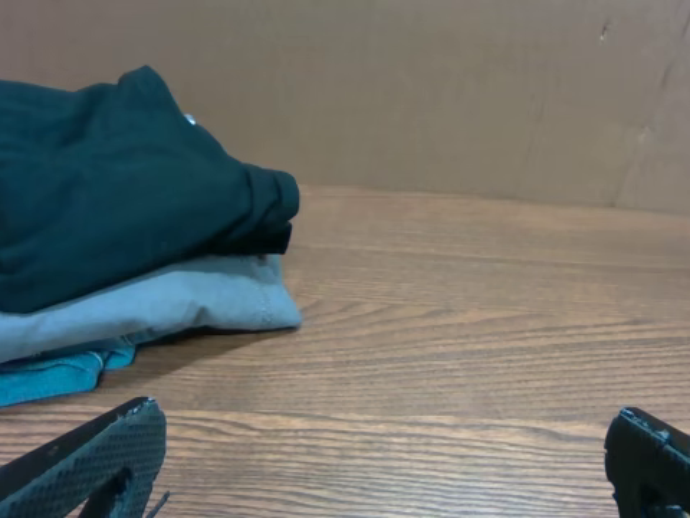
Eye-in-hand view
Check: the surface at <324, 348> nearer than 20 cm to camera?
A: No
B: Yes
A

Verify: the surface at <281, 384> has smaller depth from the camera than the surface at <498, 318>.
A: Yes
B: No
A

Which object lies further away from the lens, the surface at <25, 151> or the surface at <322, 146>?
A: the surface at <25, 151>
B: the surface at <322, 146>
B

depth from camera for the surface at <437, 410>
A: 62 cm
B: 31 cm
B

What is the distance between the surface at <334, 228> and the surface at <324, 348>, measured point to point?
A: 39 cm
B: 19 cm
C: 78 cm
B

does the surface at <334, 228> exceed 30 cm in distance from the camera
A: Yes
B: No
A

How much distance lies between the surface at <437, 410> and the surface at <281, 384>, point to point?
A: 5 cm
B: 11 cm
B

